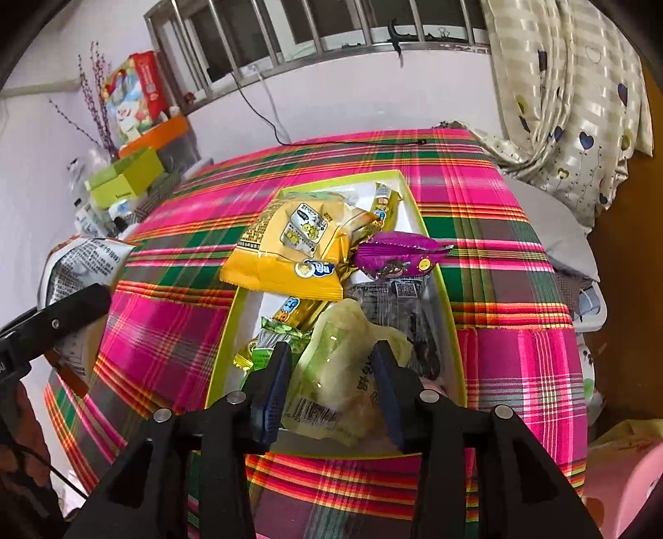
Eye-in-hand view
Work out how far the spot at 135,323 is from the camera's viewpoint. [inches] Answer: Its depth is about 10 in.
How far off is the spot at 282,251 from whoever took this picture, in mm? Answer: About 162 mm from the camera.
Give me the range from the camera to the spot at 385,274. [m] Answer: Close to 0.16 m.
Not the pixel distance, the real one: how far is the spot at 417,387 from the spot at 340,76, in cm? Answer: My estimate is 76 cm.
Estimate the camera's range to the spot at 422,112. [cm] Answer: Close to 56 cm.
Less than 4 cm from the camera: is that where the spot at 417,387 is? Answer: Nope.
